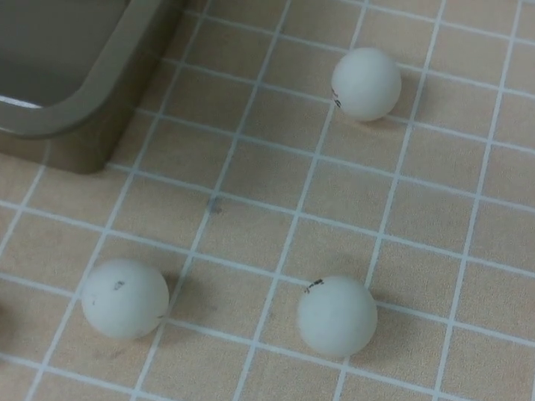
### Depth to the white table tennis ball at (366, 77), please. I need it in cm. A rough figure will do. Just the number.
38

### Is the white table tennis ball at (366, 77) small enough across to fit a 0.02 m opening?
no

